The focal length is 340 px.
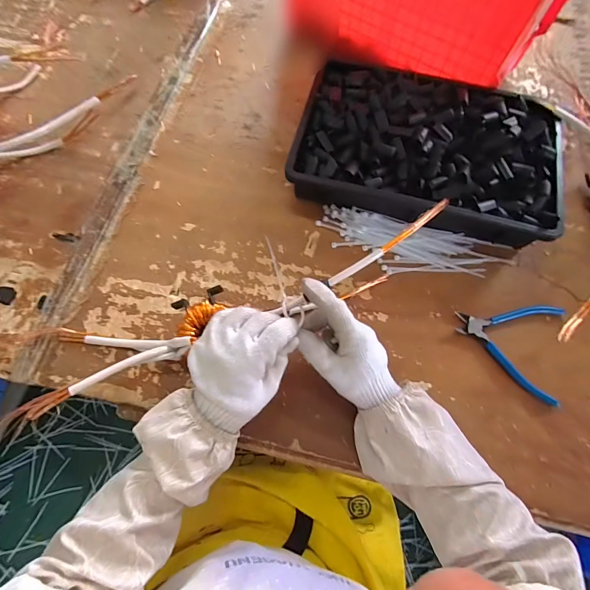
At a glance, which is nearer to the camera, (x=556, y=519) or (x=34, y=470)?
(x=556, y=519)

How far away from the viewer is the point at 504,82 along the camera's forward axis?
606mm

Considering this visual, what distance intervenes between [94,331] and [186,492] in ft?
0.785

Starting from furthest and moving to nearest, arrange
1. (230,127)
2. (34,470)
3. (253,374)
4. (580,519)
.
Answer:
(34,470)
(230,127)
(580,519)
(253,374)

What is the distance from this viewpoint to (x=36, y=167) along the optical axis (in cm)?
51.0

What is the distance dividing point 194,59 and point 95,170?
0.278 meters

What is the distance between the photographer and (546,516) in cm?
37.8

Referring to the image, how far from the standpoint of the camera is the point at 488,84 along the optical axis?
503 millimetres

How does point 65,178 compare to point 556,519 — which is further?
point 65,178

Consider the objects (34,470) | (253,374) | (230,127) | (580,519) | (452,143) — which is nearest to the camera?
(253,374)

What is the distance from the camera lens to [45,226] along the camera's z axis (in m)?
0.475

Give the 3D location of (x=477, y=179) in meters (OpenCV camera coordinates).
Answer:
(0.248, -0.158, 0.458)

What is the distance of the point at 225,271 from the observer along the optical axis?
1.518ft

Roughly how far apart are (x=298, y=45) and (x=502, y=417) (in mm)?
663

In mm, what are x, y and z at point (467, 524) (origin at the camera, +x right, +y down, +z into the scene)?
(167, 222, 324)

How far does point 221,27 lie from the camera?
63.3 centimetres

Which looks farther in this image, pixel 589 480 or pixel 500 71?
pixel 500 71

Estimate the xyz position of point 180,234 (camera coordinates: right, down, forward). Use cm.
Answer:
(-16.4, -8.7, 48.2)

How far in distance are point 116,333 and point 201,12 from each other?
63.4 centimetres

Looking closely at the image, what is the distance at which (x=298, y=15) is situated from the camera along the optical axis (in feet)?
1.881

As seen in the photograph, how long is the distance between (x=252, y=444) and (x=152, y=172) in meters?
0.419

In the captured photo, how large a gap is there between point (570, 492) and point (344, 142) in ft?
1.686

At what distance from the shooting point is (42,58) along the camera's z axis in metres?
0.585
